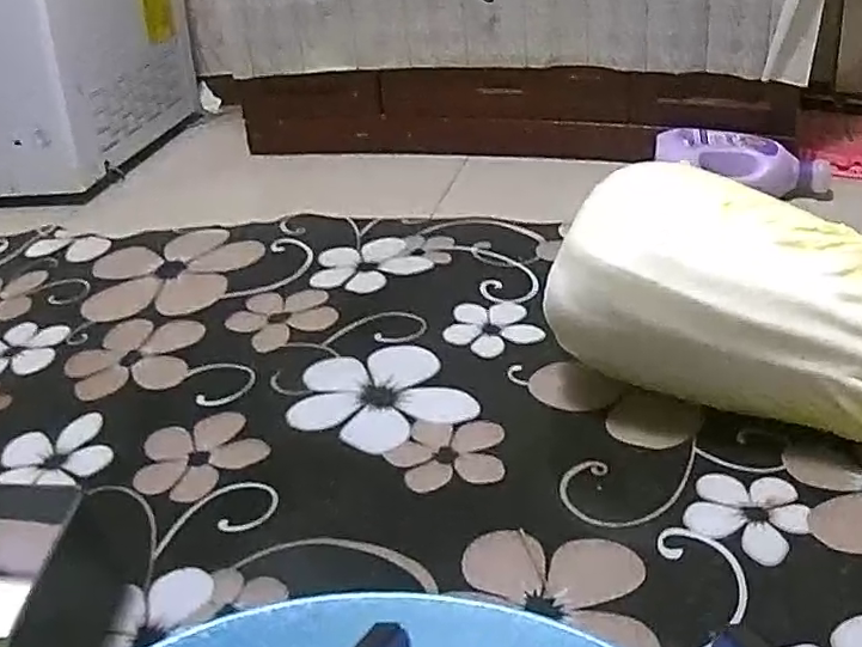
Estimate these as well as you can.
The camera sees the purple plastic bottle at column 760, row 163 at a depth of 1.514m.
